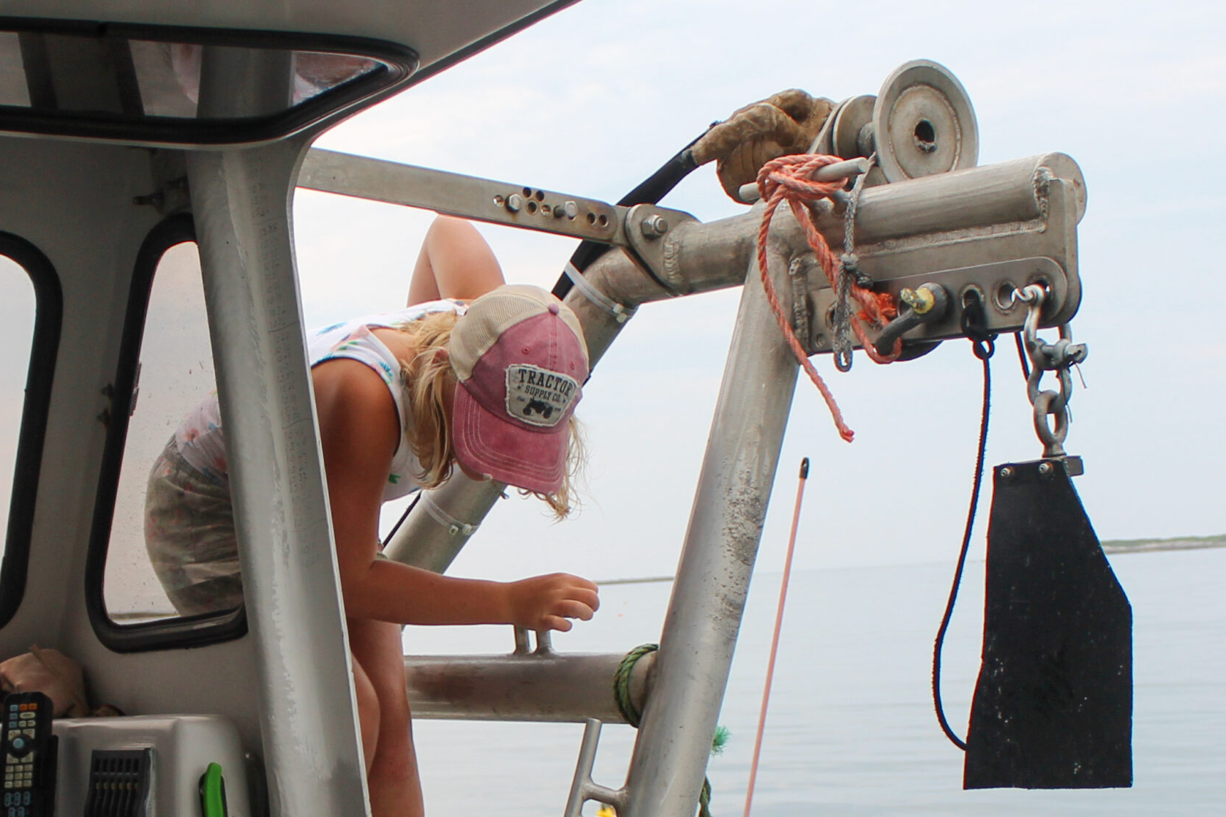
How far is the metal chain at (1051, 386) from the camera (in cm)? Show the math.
Edge pixels: (1033, 299), (1066, 457)
True size ≈ 20.6 cm
Size in pixels = √((1066 - 1033)² + (457 - 299)²) = 161 px
Focal length ≈ 1670 px
Distance = focal length × true size / size in pixels = 1670 × 20.6 / 161 = 213.7 cm
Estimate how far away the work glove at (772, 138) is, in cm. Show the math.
Edge pixels: (717, 175), (834, 104)
True size ≈ 23.5 cm
Size in pixels = √((834 - 717)² + (175 - 104)²) = 137 px
Distance = focal length × true size / size in pixels = 1670 × 23.5 / 137 = 286.5 cm
